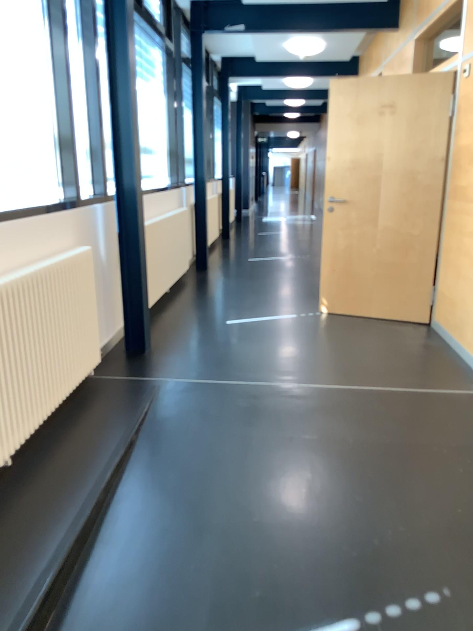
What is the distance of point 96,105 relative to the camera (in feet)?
12.0

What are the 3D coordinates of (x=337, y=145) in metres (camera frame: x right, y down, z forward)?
(0.88, -1.40, 4.43)

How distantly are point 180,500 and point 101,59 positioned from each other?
2980 mm

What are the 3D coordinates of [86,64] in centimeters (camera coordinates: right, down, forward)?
(-103, -169, 357)

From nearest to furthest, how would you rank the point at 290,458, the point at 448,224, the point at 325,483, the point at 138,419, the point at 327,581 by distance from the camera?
1. the point at 327,581
2. the point at 325,483
3. the point at 290,458
4. the point at 138,419
5. the point at 448,224

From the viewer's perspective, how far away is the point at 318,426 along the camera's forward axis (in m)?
2.78

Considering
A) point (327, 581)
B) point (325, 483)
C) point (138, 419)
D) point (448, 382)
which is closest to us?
point (327, 581)

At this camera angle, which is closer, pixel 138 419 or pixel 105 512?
pixel 105 512

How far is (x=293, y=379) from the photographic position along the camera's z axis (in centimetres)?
333

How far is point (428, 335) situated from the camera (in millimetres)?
4145

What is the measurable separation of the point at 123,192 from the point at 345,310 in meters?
2.31

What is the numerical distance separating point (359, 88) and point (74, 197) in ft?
8.22

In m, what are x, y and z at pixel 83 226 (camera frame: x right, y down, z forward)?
(-0.94, -0.51, 3.20)

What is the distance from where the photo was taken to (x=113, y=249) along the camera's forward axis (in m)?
3.70

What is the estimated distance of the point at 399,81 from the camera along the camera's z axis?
4141 mm

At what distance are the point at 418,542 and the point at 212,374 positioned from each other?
5.64 ft

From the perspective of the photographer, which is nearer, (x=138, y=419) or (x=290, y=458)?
(x=290, y=458)

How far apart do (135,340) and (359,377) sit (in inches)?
62.4

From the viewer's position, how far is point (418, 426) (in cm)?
276

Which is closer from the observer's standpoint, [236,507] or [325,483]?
[236,507]

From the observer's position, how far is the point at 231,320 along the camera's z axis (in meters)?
4.52

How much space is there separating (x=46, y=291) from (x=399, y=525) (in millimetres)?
1895

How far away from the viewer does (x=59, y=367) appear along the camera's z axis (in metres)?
2.65
